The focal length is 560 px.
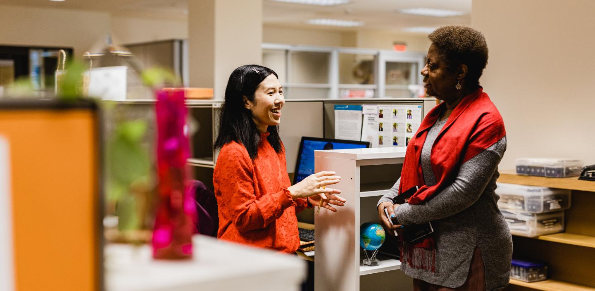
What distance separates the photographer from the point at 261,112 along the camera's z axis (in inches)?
78.1

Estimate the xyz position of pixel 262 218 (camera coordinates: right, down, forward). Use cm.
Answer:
(-11, 23, 176)

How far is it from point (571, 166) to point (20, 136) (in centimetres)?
301

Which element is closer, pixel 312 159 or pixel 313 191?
pixel 313 191

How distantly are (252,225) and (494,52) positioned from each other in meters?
2.48

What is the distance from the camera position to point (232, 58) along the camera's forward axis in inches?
191

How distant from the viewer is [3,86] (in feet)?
2.91

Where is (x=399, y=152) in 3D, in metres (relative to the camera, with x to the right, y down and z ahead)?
(0.37, 0.02, 2.07)

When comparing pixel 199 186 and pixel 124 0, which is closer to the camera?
pixel 199 186

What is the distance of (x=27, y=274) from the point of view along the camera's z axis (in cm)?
55

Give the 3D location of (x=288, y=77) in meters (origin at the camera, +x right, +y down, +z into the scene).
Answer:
(-0.16, -1.15, 9.56)

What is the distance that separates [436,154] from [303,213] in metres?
1.54

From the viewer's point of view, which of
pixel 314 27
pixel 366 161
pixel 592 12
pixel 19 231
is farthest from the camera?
pixel 314 27

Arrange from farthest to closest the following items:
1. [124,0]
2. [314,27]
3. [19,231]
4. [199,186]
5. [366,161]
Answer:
1. [314,27]
2. [124,0]
3. [199,186]
4. [366,161]
5. [19,231]

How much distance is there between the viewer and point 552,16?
3.30 m

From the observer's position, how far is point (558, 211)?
306 cm

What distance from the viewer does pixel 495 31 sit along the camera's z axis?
3.62m

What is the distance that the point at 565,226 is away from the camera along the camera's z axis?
10.2 ft

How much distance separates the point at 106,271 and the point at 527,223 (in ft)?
9.13

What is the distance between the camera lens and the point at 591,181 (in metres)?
2.79

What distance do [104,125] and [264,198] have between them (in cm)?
120

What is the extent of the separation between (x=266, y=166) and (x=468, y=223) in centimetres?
69

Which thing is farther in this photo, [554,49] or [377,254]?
[554,49]
